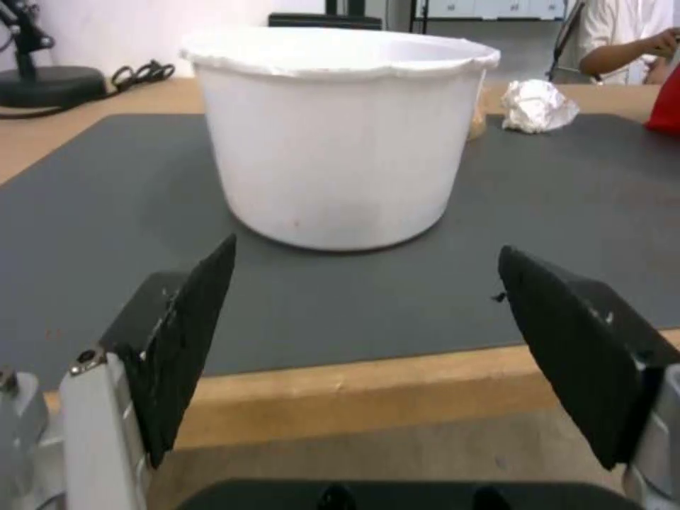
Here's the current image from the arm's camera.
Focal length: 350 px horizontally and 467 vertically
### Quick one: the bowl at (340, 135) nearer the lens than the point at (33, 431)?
no

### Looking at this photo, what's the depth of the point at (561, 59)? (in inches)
79.3 inches

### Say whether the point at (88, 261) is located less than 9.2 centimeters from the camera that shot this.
no

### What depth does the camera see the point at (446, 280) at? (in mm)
211 millimeters

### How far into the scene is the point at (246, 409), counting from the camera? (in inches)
6.0 inches

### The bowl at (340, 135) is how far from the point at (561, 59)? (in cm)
240.0 centimeters

